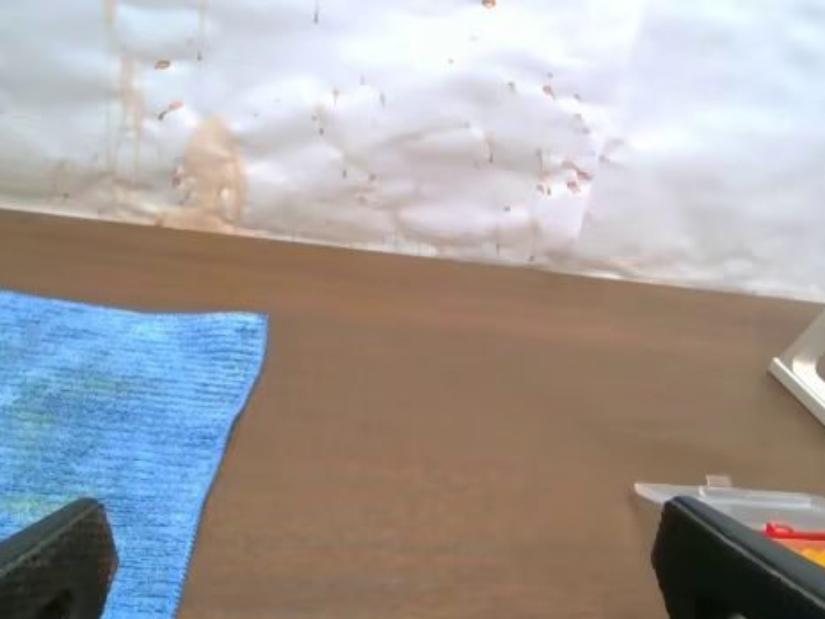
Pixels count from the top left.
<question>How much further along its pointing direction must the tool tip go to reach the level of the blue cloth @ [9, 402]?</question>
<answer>approximately 20.1 cm</answer>
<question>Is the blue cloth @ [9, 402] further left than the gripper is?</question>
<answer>yes</answer>
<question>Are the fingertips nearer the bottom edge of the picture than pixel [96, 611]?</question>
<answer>no</answer>
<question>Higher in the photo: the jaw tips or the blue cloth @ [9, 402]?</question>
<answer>the blue cloth @ [9, 402]</answer>
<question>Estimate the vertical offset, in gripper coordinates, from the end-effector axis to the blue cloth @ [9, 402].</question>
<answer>down by 12.3 cm</answer>
